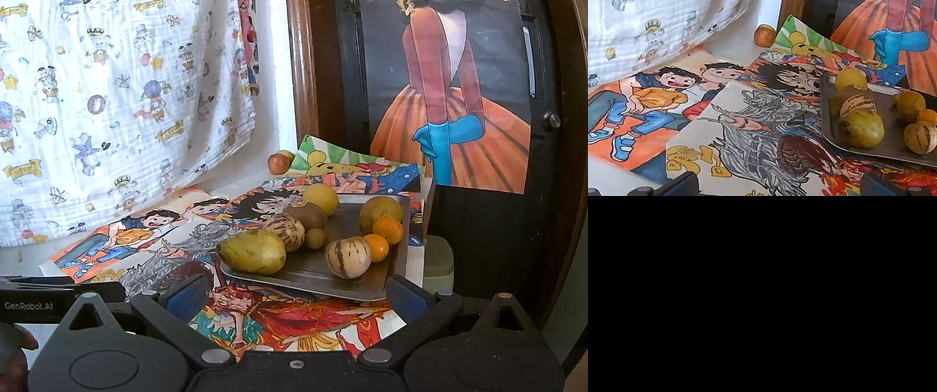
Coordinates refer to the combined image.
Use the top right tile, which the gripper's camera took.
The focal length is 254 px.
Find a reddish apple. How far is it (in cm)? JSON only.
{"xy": [764, 34], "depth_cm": 71.1}
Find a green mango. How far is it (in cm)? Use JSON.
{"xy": [861, 130], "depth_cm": 26.9}
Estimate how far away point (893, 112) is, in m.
0.441
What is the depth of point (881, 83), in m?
0.559
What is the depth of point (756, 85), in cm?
42.6
